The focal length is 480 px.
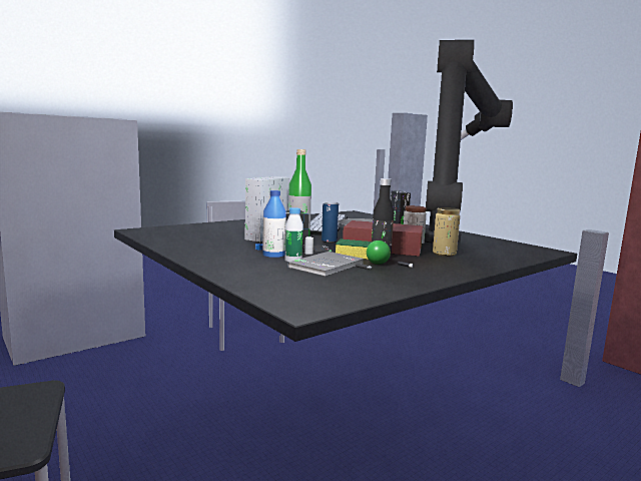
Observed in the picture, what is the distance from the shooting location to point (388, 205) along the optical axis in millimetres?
1346

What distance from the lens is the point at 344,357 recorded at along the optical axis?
283.4cm

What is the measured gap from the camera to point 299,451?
1955mm

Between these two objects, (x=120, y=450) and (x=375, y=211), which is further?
(x=120, y=450)

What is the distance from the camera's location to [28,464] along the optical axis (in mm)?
1148

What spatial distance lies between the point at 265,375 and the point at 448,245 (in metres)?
1.509

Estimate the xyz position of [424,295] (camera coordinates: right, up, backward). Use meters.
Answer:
(0.235, -0.124, -1.078)

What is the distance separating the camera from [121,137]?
2.714m

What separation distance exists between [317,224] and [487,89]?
816 mm

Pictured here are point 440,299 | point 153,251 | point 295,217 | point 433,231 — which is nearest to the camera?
point 440,299

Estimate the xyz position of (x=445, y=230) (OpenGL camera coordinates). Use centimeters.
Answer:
(37.6, 2.9, -143.4)

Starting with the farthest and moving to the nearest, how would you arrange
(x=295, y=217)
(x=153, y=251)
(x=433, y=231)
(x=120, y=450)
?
(x=120, y=450) → (x=433, y=231) → (x=153, y=251) → (x=295, y=217)

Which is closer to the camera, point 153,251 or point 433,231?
point 153,251

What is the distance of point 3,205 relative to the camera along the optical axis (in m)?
2.415

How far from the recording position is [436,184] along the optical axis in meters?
1.631

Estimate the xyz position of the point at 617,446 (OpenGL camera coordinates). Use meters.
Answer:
(1.291, -0.895, -2.070)

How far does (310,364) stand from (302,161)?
1.515m

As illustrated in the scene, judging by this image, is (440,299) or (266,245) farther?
(266,245)

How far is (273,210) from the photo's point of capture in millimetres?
1335

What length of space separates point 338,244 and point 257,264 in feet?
0.820

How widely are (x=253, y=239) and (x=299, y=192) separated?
0.216m

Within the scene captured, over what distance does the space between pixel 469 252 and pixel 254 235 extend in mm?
695

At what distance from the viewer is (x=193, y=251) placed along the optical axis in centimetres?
139.6
